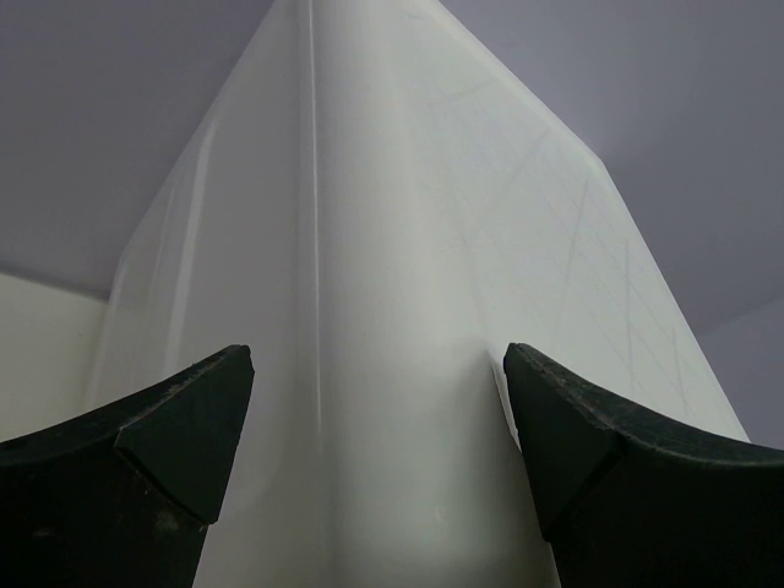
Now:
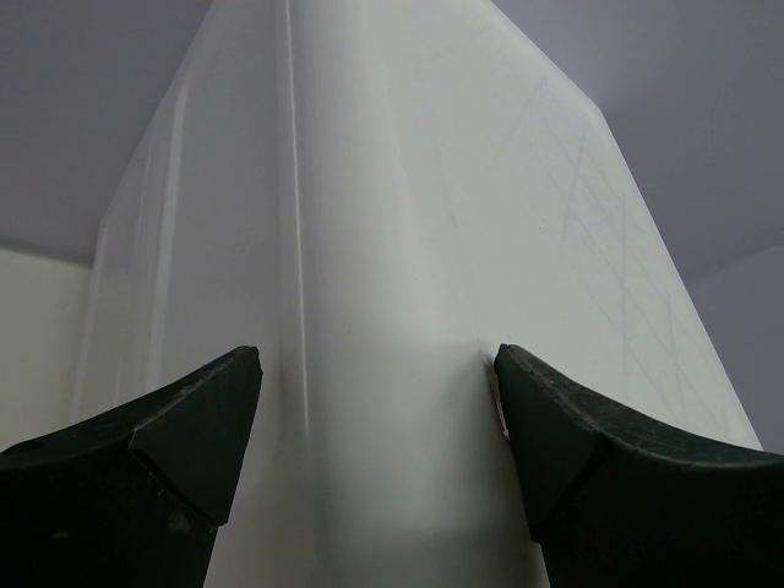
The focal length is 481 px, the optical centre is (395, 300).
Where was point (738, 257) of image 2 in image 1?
[745, 307]
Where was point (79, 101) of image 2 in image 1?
[116, 132]
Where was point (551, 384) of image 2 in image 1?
on the gripper
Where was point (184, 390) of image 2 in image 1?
on the gripper
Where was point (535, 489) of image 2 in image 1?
on the gripper
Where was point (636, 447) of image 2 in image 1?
on the gripper
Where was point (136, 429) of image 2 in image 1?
on the gripper
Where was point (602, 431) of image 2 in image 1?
on the gripper
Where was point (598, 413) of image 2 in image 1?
on the gripper
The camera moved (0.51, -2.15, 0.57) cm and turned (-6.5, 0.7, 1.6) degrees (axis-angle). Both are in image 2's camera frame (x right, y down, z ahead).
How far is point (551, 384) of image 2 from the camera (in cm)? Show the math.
Same point in image 1: it moves with the camera, so can't triangulate
Estimated depth ≈ 10.5 cm
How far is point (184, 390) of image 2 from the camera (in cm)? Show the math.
Same point in image 1: it moves with the camera, so can't triangulate
Estimated depth ≈ 10.5 cm
